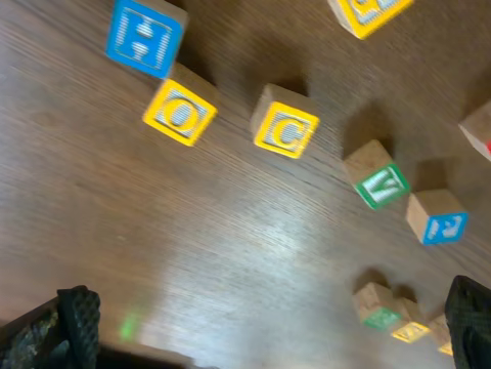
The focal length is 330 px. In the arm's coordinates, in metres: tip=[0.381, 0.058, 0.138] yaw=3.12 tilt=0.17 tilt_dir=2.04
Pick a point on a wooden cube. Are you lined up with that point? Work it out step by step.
Wooden cube: pixel (381, 185)
Where the gripper would land: (244, 106)
Gap right in the picture: about 0.091 m
Gap up in the picture: about -0.046 m
Picture right, in the arm's axes = (cos(yaw), sin(yaw)) = (cos(3.12), sin(3.12)) = (-1.000, 0.022)
Picture up, in the arm's axes = (-sin(yaw), cos(yaw)) = (-0.022, -1.000)
Move = gap right * picture right + gap up * picture up = 0.091 * (-1.000, 0.022) + (-0.046) * (-0.022, -1.000) = (-0.090, 0.048) m
Goal = tip + move = (0.381, 0.058) + (-0.090, 0.048) = (0.291, 0.106) m
Length of the move = sqrt((-0.090)^2 + 0.048^2) = 0.102 m
Lined up (within 0.02 m)? 0.102 >= 0.02, so no
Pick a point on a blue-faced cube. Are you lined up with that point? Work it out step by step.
Blue-faced cube: pixel (149, 22)
Where the gripper would land: (244, 106)
Gap right in the picture: about -0.044 m
Gap up in the picture: about 0.055 m
Picture right, in the arm's axes = (cos(yaw), sin(yaw)) = (cos(3.12), sin(3.12)) = (-1.000, 0.022)
Picture up, in the arm's axes = (-sin(yaw), cos(yaw)) = (-0.022, -1.000)
Move = gap right * picture right + gap up * picture up = -0.044 * (-1.000, 0.022) + 0.055 * (-0.022, -1.000) = (0.043, -0.056) m
Goal = tip + move = (0.381, 0.058) + (0.043, -0.056) = (0.424, 0.002) m
Length of the move = sqrt(0.043^2 + (-0.056)^2) = 0.071 m
Lined up (within 0.02 m)? 0.071 >= 0.02, so no
